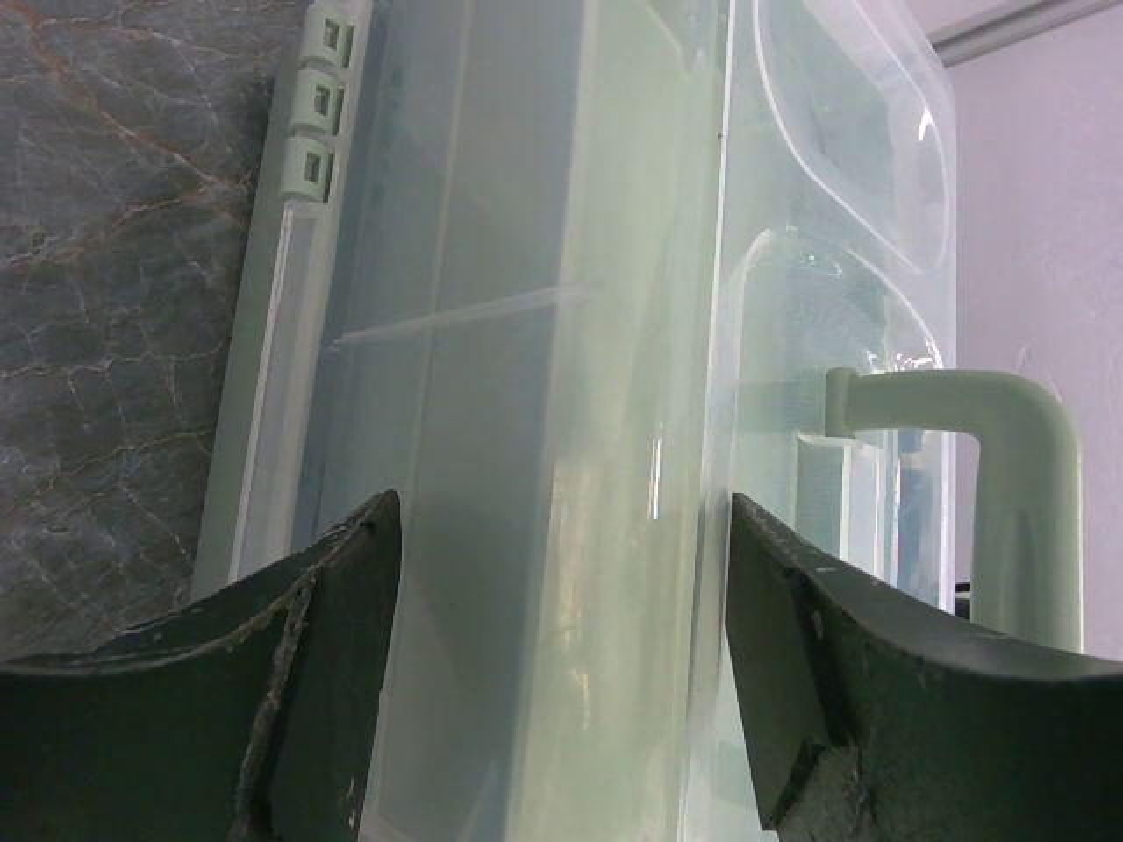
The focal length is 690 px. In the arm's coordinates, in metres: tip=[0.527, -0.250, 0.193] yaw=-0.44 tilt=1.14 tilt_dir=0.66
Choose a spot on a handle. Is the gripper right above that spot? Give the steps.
Handle: at (1027, 570)
Where the gripper would land: (562, 513)
Offset right in the image: about 0.070 m
Offset up in the image: about -0.013 m
Image right, in the arm's axes = (cos(yaw), sin(yaw)) = (cos(-0.44), sin(-0.44)) = (0.905, -0.426)
Image up, in the arm's axes = (-sin(yaw), cos(yaw)) = (0.426, 0.905)
Move = offset right * image right + offset up * image up = 0.070 * (0.905, -0.426) + (-0.013) * (0.426, 0.905) = (0.058, -0.042) m
Goal = tip + move = (0.527, -0.250) + (0.058, -0.042) = (0.585, -0.292) m
Distance to move = sqrt(0.058^2 + (-0.042)^2) = 0.072 m
Lined up (within 0.02 m)? 0.072 >= 0.02, so no
